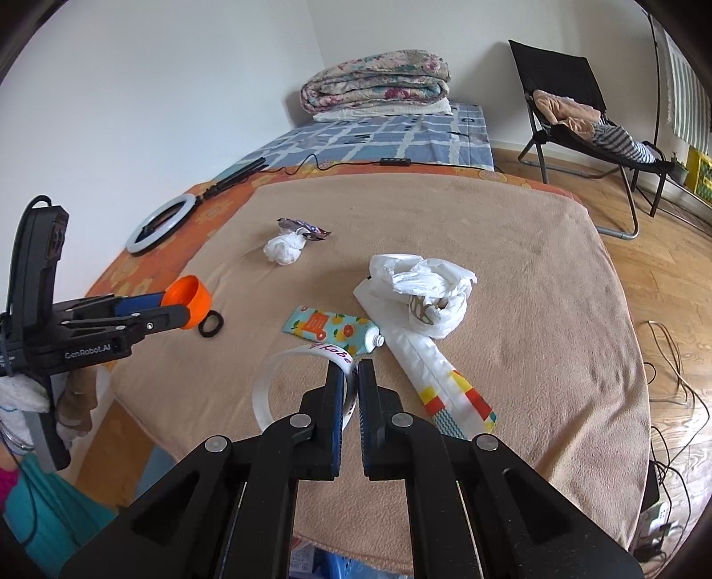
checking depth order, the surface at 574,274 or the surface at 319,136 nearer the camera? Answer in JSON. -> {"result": "surface at 574,274"}
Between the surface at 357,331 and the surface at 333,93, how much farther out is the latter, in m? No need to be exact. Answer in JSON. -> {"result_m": 0.79}
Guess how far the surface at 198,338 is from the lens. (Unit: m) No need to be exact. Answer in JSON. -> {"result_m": 0.29}
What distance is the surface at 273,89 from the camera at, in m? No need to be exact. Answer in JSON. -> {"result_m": 1.05}
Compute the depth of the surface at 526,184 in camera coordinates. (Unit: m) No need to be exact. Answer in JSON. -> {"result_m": 0.44}
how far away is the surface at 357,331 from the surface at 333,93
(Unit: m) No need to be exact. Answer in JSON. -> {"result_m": 1.27}
